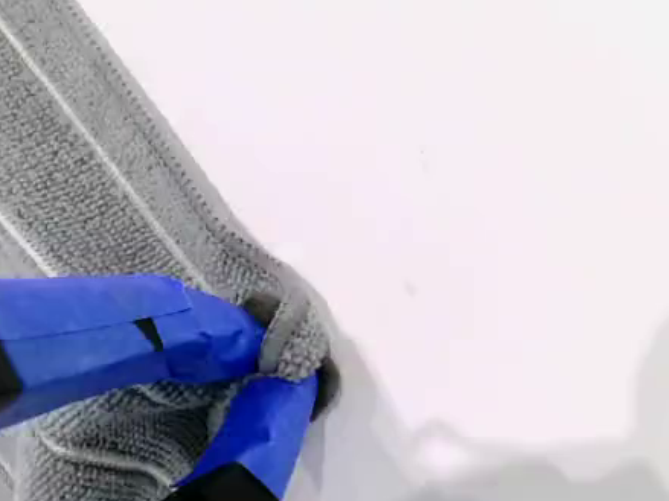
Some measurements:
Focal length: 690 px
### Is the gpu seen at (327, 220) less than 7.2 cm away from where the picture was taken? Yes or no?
not found

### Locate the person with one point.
no person in this image

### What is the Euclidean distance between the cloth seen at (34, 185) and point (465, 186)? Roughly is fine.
10 cm

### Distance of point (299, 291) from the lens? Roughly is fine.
15 cm

